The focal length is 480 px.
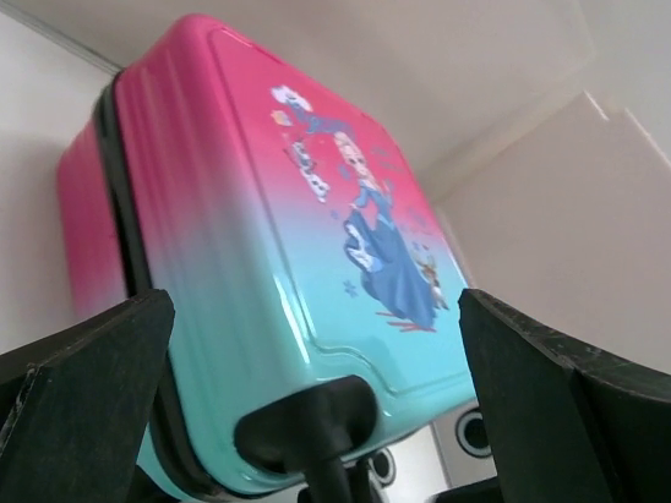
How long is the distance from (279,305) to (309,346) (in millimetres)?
31

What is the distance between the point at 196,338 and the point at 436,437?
65.2 cm

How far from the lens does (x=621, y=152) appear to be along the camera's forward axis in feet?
2.768

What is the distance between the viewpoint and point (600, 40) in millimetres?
823

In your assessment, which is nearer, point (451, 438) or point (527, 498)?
point (527, 498)

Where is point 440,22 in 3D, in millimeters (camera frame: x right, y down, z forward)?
(156, -344, 718)

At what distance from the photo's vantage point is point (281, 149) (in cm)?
38.5

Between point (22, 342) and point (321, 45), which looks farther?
point (321, 45)

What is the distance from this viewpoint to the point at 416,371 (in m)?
0.380

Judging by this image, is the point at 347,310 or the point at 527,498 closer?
the point at 527,498

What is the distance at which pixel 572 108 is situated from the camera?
0.920 meters

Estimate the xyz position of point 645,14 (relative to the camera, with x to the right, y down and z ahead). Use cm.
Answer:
(51.2, -39.2, 79.0)

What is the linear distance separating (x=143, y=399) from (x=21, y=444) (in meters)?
0.052

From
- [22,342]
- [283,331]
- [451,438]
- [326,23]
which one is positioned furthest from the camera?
[451,438]

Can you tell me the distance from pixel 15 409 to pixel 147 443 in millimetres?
263

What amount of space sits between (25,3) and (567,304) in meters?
0.910

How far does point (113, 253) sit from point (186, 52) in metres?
0.164

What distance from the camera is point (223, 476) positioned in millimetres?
292

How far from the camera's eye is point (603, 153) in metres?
0.864

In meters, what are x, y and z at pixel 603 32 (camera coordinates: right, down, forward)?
(0.451, -0.370, 0.807)

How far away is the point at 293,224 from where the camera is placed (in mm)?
345

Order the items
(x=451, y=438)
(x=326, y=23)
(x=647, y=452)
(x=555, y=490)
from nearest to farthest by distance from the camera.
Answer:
(x=647, y=452) < (x=555, y=490) < (x=326, y=23) < (x=451, y=438)

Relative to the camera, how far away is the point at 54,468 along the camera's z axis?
8.9 cm
